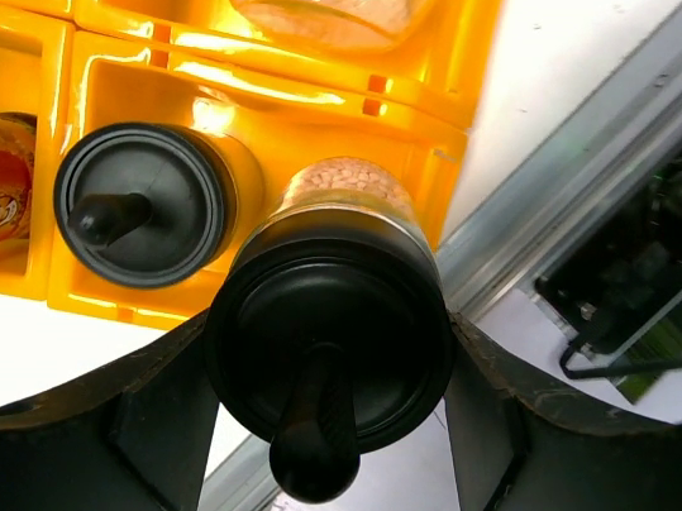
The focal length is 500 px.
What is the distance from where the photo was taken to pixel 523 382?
88mm

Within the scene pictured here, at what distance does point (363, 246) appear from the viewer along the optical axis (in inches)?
4.43

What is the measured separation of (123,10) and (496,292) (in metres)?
0.244

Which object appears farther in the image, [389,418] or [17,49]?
[17,49]

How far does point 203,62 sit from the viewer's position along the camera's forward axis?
20.5 cm

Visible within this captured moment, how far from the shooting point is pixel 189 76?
206 millimetres

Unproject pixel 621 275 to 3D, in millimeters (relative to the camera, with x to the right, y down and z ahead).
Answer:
(174, 12, 302)

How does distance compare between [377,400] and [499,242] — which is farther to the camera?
[499,242]

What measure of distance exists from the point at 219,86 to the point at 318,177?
7.1cm

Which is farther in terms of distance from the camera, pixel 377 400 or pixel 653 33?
pixel 653 33

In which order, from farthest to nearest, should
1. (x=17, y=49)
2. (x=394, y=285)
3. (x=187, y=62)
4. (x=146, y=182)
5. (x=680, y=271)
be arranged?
1. (x=680, y=271)
2. (x=17, y=49)
3. (x=187, y=62)
4. (x=146, y=182)
5. (x=394, y=285)

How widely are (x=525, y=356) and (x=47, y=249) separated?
27.1cm

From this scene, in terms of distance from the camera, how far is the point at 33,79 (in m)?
0.274

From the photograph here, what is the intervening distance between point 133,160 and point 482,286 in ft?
0.710

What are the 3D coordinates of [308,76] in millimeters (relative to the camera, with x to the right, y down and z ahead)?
(-13, -74, 206)

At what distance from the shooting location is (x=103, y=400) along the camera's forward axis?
0.258ft

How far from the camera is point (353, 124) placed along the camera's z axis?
0.223 metres

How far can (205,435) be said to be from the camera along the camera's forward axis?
12.4cm

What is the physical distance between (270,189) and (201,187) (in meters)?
0.110

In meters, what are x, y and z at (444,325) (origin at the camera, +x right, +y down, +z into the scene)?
(0.025, 0.017, 0.117)

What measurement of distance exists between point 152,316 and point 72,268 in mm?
40

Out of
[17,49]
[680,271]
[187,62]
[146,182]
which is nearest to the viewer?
[146,182]

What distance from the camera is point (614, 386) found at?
32.3 cm
